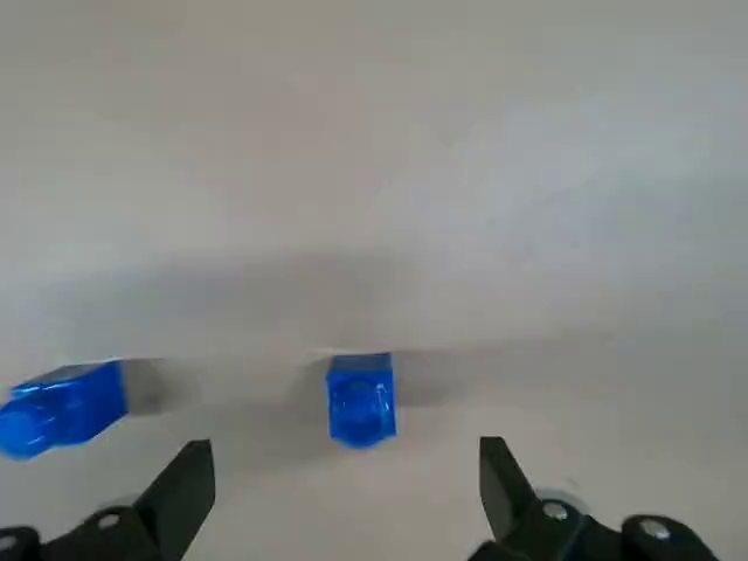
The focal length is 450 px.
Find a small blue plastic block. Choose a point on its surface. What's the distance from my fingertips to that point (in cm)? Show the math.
Where the fingertips would meet: at (350, 441), depth ≈ 15.6 cm
Small blue plastic block: at (359, 379), depth ≈ 22.8 cm
Ahead = object depth − fingertip depth = 22.8 − 15.6 = 7.2 cm
Right of the fingertips ≈ 0.0 cm
Down from the fingertips ≈ -0.6 cm
Total distance = √(ahead² + right² + down²) = √(7.2² + 0.0² + (-0.6)²) = 7.2 cm
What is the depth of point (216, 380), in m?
0.26
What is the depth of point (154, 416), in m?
0.26
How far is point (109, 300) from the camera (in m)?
0.26
